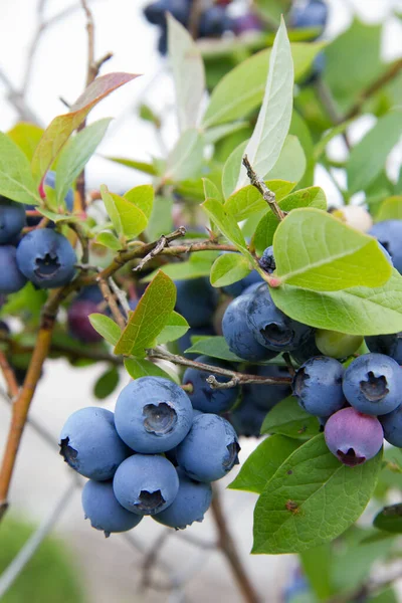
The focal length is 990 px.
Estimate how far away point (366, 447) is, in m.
0.206
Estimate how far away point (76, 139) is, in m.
0.236
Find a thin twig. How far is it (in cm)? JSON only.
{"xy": [217, 370], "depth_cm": 21.4}
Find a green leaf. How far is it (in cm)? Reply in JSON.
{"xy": [272, 110], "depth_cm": 21.8}
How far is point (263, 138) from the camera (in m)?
0.218
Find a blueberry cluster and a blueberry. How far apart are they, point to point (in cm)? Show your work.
Blueberry cluster: pixel (149, 455), depth ~ 20.6 cm
Blueberry: pixel (153, 414), depth ~ 20.3 cm
Difference across the image ~ 0.9 cm
Depth difference = 20.6 - 20.3 = 0.3 cm
Straight-line distance = sqrt(difference across the image**2 + depth difference**2) = sqrt(0.9**2 + 0.3**2) = 0.9 cm
